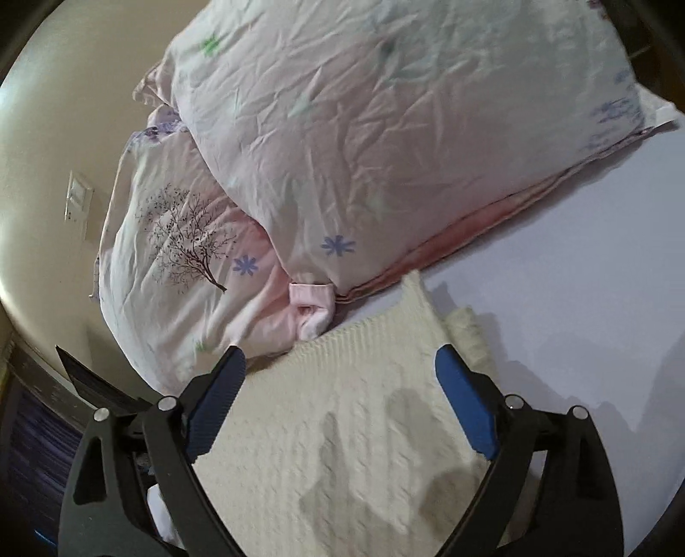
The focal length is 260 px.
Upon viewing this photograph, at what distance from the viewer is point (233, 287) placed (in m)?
0.28

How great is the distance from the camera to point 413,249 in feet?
0.68

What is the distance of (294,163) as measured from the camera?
0.16 metres

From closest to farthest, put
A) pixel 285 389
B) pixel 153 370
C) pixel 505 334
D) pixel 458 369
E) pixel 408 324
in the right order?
pixel 458 369
pixel 505 334
pixel 408 324
pixel 285 389
pixel 153 370

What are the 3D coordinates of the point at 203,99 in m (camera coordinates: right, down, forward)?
(-0.114, -0.150, 0.157)

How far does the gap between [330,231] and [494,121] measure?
0.465ft

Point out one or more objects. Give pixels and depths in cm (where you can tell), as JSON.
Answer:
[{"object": "switch plate", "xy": [77, 201]}, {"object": "large floral pillow", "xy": [385, 137], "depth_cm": 13.9}]

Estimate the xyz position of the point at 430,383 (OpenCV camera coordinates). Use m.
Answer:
(0.057, 0.065, 0.153)

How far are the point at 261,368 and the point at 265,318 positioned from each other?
0.271 ft

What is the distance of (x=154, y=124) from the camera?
24.5 centimetres

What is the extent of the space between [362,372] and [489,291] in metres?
0.12

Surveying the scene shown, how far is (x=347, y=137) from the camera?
0.14 m

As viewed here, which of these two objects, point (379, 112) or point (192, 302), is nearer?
point (379, 112)

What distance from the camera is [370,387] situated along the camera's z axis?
7.32 inches

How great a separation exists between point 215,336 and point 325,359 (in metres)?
0.15

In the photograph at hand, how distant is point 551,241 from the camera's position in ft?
0.47

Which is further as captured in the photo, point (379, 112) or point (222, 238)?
point (222, 238)

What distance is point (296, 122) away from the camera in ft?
0.47
